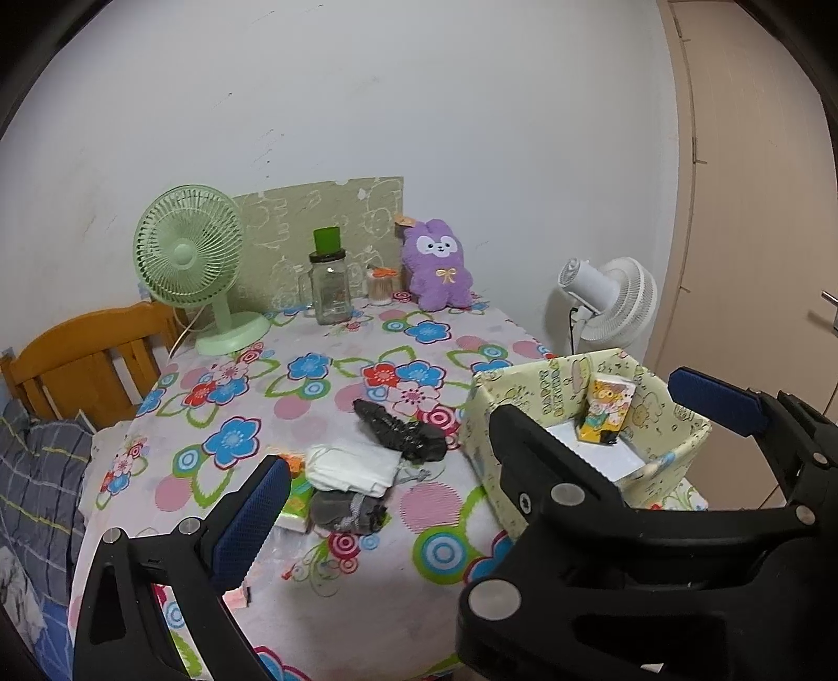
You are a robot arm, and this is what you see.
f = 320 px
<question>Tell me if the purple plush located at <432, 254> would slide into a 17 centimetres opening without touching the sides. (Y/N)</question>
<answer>Y</answer>
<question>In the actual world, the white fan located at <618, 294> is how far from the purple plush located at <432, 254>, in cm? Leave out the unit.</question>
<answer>50.8</answer>
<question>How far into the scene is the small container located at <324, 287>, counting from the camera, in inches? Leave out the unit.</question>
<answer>22.9</answer>
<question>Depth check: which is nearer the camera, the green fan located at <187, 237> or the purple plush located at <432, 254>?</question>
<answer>green fan</answer>
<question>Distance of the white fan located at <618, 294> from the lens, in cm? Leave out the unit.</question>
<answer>73.0</answer>
